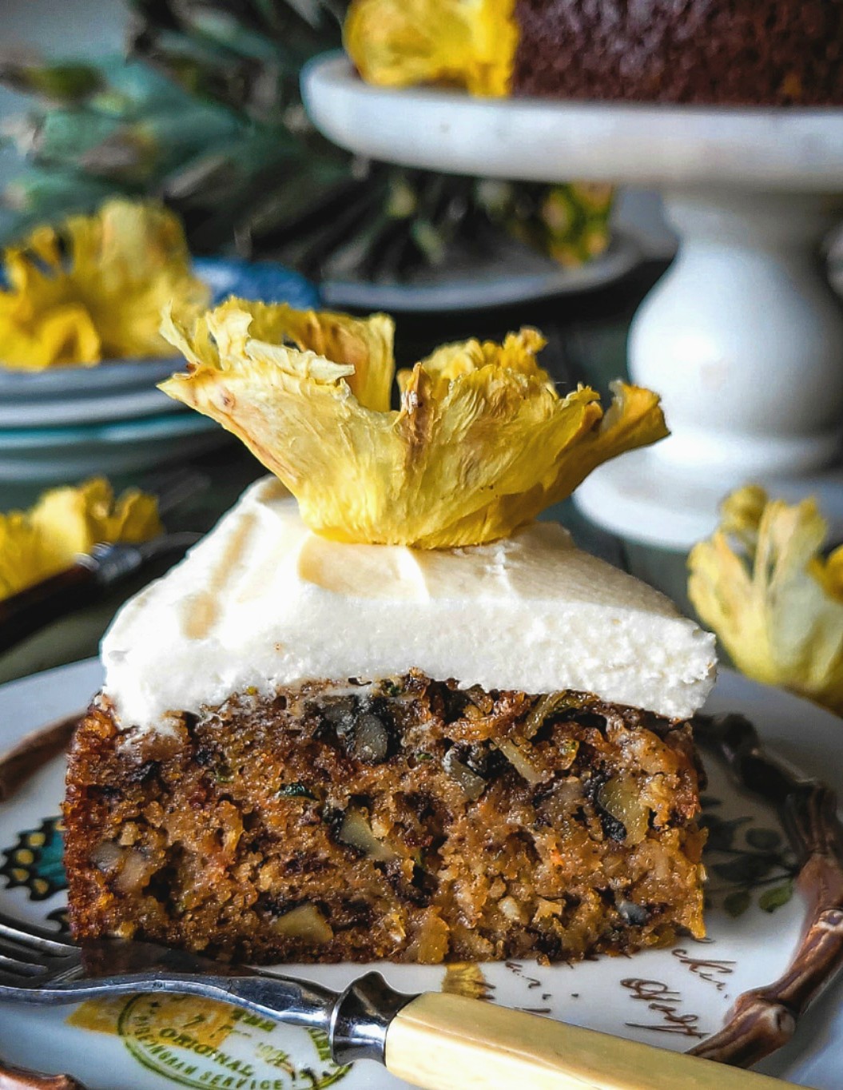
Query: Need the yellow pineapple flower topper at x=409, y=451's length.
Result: About 70 mm
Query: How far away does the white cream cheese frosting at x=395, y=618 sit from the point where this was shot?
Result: About 299 mm
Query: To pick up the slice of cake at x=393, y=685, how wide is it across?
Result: About 89 mm
